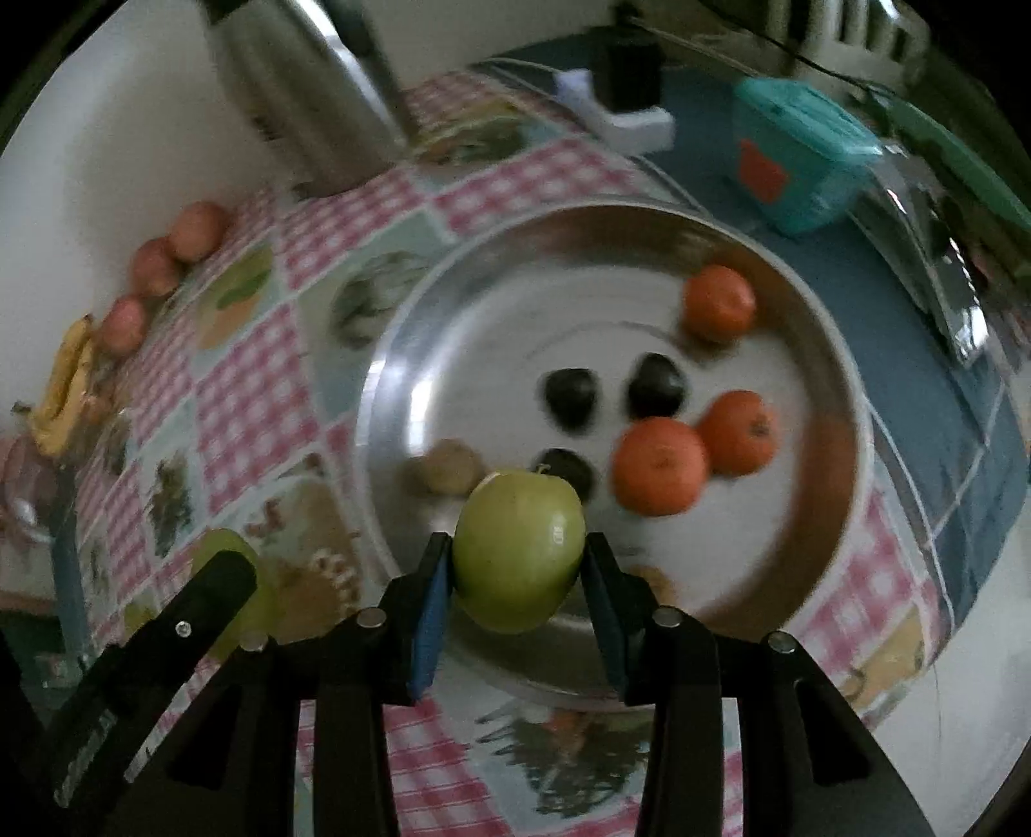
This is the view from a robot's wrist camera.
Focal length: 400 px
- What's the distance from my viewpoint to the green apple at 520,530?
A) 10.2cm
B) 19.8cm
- A)
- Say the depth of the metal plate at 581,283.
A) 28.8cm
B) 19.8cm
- B)
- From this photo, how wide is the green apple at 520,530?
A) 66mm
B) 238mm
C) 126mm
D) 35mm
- D)
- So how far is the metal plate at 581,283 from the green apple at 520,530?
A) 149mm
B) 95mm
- A)
